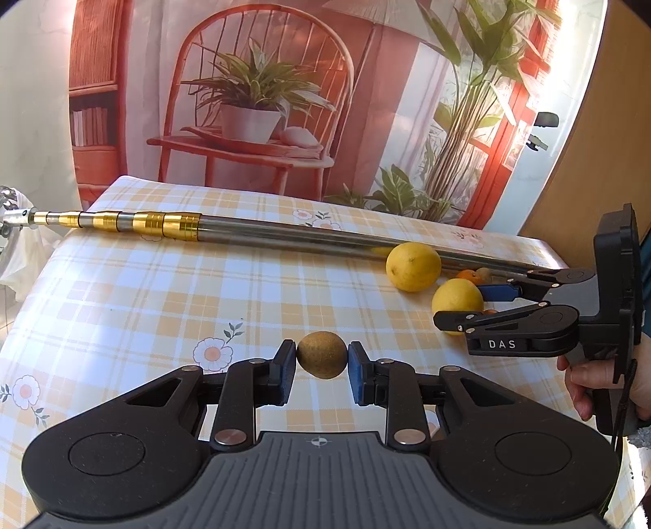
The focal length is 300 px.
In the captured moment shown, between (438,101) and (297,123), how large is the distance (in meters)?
0.341

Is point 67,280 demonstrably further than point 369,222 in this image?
No

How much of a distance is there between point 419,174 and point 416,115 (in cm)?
15.9

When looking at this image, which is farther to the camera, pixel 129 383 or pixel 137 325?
pixel 137 325

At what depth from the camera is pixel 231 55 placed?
0.508 meters

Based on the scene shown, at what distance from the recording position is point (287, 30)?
0.483 meters

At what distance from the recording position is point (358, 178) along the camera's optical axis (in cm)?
74.3

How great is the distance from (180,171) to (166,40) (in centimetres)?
34.2

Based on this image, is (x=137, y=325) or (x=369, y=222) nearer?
(x=137, y=325)

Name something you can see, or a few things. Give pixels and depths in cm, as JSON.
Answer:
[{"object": "kiwi", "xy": [322, 355], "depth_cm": 13.0}]

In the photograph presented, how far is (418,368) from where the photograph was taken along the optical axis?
25.4 cm

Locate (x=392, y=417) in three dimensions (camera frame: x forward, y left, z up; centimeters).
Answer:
(6.9, -1.8, -3.6)

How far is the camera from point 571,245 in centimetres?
57.3

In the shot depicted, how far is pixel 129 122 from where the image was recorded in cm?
57.0

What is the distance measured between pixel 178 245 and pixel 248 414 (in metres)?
0.276

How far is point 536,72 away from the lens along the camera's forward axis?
506 millimetres

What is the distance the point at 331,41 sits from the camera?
504 millimetres

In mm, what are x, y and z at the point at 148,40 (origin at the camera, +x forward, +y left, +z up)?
(444, 383, 522)
